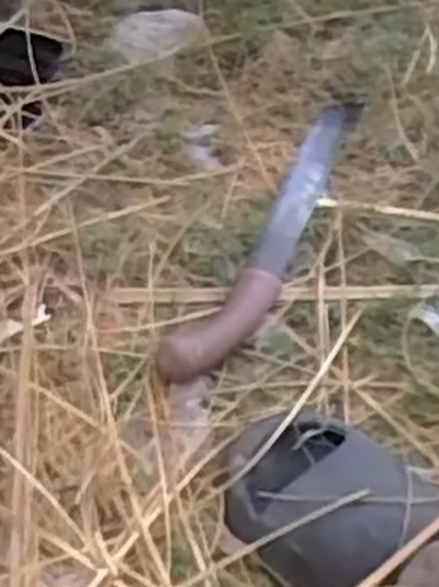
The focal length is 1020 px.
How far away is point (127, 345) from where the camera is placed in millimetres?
762

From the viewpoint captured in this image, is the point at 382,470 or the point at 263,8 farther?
the point at 263,8

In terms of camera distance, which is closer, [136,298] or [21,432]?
[21,432]

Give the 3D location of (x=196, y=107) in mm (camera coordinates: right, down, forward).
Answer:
(-22, -177, 963)

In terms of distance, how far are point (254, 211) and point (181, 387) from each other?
19.6 centimetres

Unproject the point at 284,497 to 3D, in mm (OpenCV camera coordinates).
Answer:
(41, 130, 680)

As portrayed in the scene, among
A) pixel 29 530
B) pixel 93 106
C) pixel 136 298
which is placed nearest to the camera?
pixel 29 530

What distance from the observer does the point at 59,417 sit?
28.41 inches

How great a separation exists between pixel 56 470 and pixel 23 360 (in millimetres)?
79

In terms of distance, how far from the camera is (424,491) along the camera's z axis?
70.0 centimetres

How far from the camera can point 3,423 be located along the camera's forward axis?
72.5 cm

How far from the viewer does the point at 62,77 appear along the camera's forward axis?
954mm

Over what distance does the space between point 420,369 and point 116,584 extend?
30.4 cm

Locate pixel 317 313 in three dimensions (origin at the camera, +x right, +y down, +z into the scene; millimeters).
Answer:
(78, 15, 835)

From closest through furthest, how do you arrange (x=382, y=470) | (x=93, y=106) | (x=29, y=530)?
(x=29, y=530), (x=382, y=470), (x=93, y=106)

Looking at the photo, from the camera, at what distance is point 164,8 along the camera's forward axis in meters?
1.036

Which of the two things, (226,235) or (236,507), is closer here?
(236,507)

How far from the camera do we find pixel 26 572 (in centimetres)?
63.7

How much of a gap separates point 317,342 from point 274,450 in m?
0.126

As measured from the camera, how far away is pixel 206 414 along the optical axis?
760 mm

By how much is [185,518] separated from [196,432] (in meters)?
0.081

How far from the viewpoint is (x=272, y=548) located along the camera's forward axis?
0.671m

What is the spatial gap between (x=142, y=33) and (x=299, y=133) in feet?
0.632
